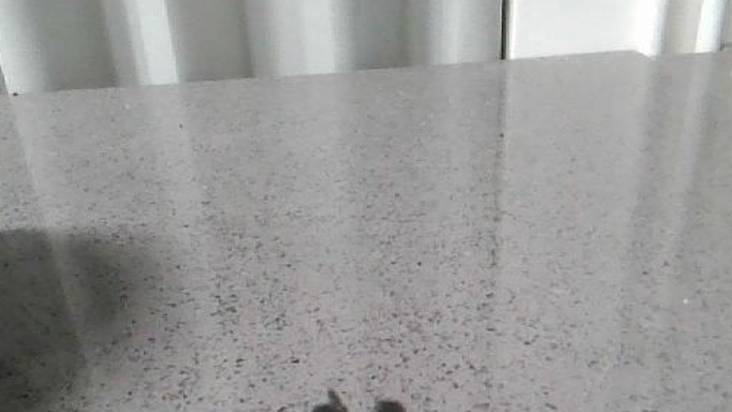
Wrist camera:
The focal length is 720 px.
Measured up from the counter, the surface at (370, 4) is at 0.052 m.
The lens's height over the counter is 0.155 m.
